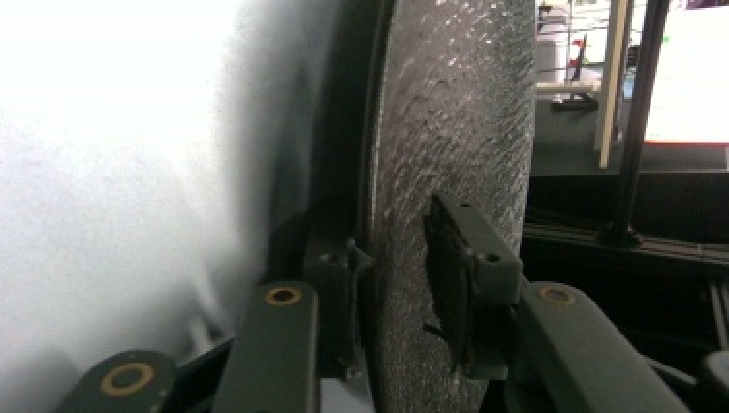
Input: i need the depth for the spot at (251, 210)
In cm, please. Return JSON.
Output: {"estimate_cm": 8.1}
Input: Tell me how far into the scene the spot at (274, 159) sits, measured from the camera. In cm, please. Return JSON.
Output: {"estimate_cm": 8.5}
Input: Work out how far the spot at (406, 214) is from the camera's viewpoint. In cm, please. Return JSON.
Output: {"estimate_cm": 10.5}
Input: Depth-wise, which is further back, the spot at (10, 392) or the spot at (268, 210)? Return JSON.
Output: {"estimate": "spot at (268, 210)"}
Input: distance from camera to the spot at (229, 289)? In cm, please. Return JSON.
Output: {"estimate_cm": 7.9}
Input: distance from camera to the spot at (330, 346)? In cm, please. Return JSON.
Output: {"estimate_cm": 7.0}
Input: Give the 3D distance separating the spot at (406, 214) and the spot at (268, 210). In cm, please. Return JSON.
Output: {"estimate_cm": 3.6}
